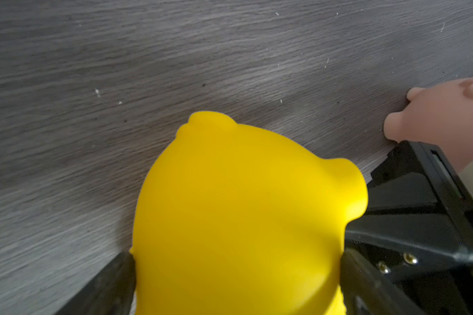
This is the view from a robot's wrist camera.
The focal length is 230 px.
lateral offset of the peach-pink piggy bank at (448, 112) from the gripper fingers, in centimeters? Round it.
right 19 centimeters
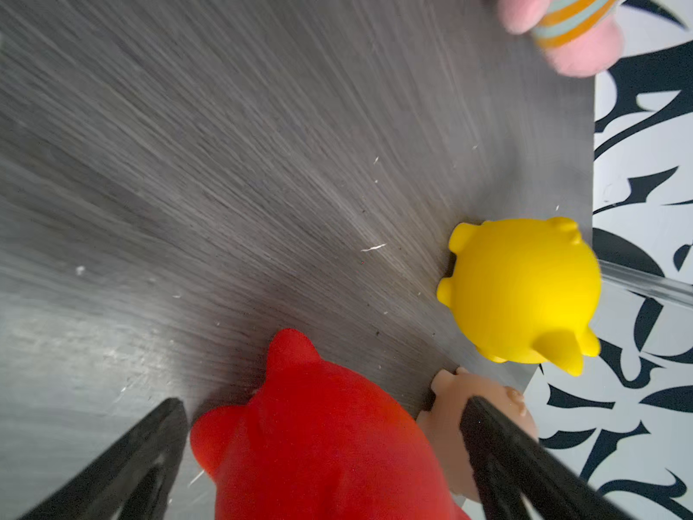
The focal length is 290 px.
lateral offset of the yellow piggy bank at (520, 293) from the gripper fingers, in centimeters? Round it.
right 15 centimeters
